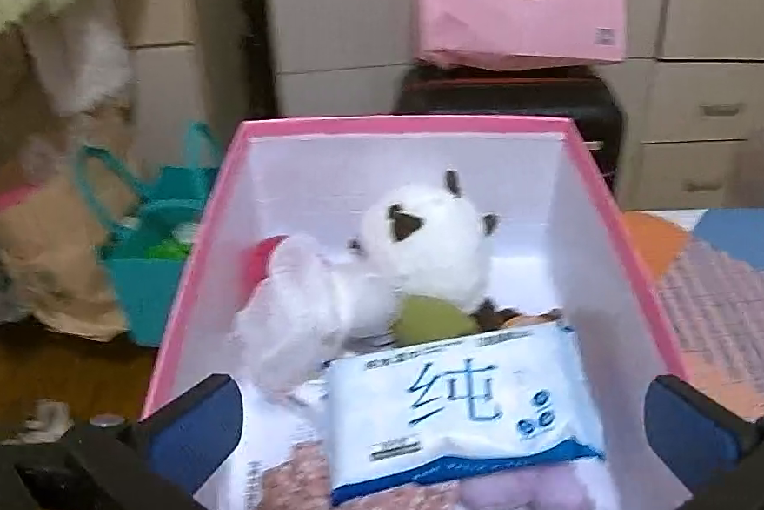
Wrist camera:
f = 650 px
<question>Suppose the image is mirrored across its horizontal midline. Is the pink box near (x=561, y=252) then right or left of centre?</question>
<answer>Right</answer>
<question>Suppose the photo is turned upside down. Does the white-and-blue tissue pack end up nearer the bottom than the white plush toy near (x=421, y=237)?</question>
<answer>No</answer>
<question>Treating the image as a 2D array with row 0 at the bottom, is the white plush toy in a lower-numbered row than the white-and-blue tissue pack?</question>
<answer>No</answer>
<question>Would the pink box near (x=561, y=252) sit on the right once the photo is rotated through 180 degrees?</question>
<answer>No</answer>
